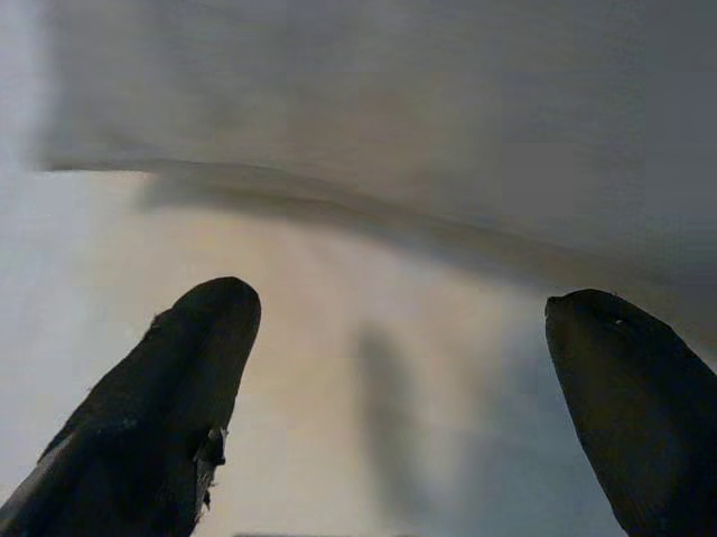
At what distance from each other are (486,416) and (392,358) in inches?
1.70

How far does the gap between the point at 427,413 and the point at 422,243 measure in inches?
2.74

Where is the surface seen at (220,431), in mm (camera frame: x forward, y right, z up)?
(78, -24, -27)

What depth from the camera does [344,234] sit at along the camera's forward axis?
0.209 metres

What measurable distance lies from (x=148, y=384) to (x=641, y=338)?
0.076 meters

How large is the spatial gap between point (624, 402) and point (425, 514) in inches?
4.94

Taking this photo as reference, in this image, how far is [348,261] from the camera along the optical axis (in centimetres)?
20.7

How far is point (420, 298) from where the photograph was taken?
7.58 inches

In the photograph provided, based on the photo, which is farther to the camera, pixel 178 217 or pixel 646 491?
pixel 178 217

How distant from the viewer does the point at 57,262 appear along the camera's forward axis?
0.939ft

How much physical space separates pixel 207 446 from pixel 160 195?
21.9cm

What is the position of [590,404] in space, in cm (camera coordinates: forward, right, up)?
(8.4, 4.2, -2.4)

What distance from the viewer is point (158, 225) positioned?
25.7cm

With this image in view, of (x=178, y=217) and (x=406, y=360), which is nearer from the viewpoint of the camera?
(x=406, y=360)

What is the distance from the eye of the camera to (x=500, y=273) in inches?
7.13

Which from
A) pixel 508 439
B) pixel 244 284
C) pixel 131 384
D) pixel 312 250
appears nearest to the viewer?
pixel 131 384

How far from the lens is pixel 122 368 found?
6.6 centimetres

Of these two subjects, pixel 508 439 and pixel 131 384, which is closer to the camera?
pixel 131 384

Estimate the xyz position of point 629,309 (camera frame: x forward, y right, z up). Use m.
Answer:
(0.084, 0.049, -0.007)

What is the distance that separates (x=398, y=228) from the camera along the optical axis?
200 millimetres

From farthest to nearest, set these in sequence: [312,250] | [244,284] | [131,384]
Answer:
[312,250]
[244,284]
[131,384]

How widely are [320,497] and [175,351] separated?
0.145 metres

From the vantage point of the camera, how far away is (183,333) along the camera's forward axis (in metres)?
0.072
